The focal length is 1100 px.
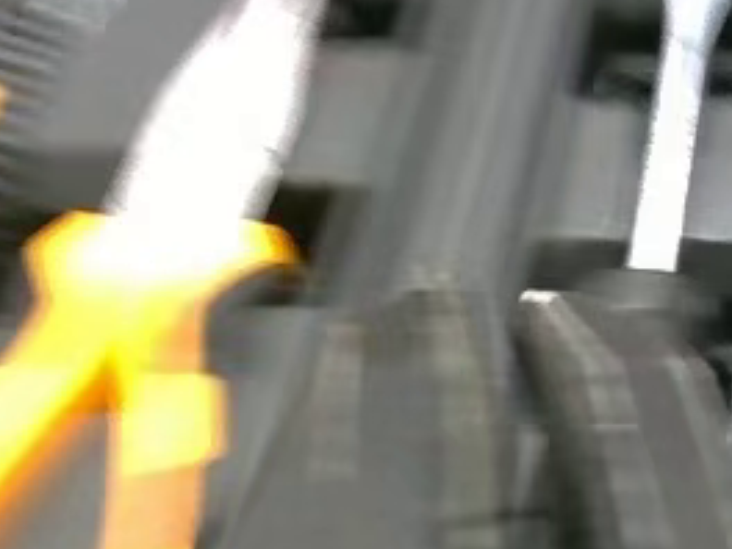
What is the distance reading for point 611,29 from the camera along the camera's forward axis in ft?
0.57

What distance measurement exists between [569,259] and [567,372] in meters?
0.07

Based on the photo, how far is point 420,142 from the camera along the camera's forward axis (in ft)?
0.52

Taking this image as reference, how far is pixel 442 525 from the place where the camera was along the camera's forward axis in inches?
2.43

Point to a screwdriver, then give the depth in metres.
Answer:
(661, 128), 0.156 metres

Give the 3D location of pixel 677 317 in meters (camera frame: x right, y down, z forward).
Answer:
(0.040, 0.005, 0.138)

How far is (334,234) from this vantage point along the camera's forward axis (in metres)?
0.16

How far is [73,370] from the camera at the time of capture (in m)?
0.15

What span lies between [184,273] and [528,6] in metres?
0.07

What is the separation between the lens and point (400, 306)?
0.295 feet

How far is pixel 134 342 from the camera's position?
14.9cm

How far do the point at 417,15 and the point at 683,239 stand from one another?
65mm

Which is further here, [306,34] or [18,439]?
[306,34]

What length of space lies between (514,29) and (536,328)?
0.09 meters

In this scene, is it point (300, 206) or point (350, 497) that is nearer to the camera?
point (350, 497)

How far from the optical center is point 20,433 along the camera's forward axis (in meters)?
0.14

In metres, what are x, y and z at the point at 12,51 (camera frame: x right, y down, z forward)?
(-0.065, -0.041, 0.210)
